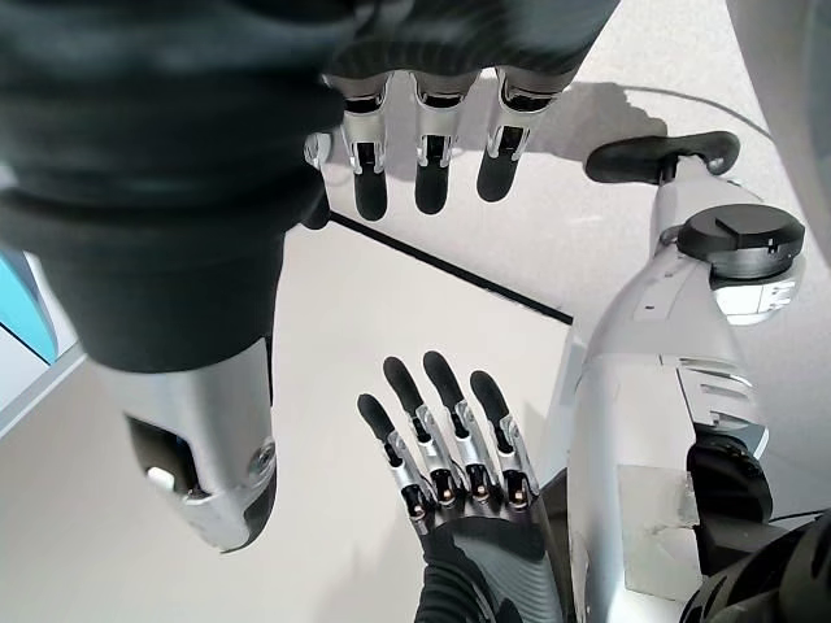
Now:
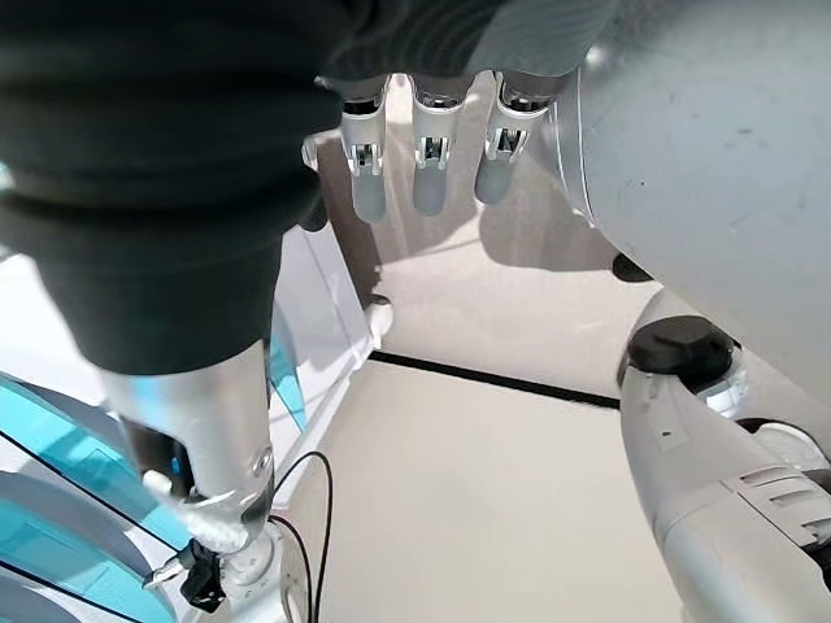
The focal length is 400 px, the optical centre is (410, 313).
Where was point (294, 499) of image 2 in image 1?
hidden
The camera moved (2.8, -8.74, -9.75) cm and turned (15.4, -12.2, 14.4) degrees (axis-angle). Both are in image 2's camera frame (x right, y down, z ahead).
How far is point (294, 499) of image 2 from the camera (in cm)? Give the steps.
Same point in image 1: hidden, so can't triangulate
Estimated depth ≈ 88.8 cm
